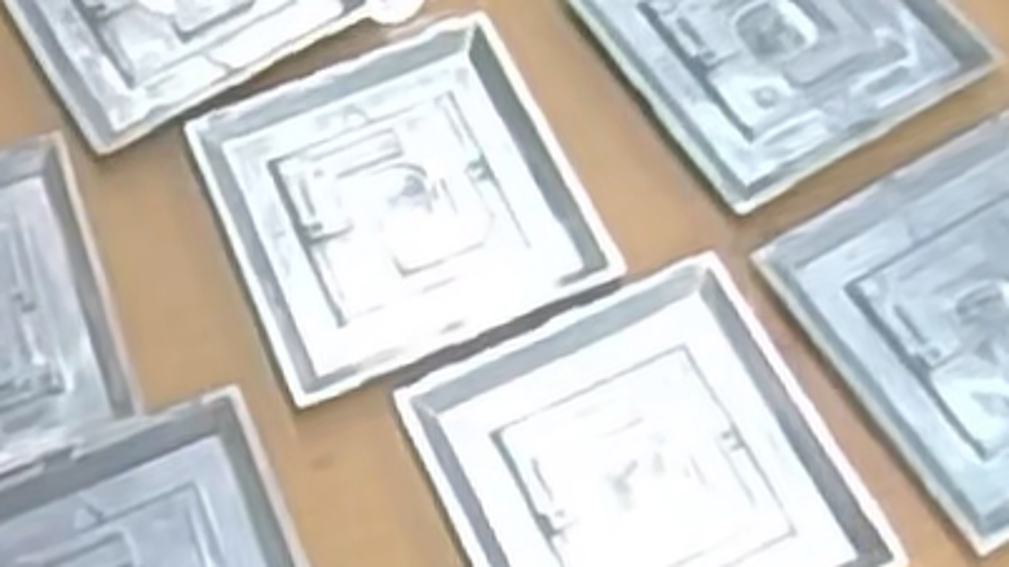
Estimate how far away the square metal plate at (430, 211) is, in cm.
46.5
